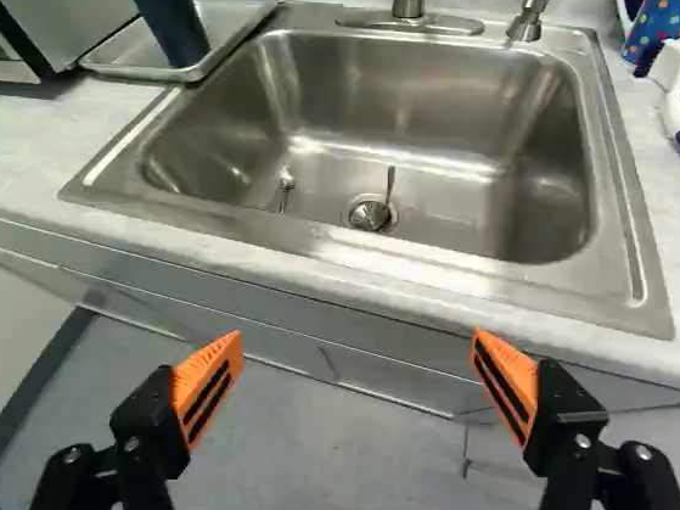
[INFO] viewer distance to the strainer @ <370, 213>: 57.6 cm
[INFO] camera depth of the steel sink @ <428, 104>: 55.0 cm
[INFO] the tray @ <218, 55> camera range: 46.5 cm
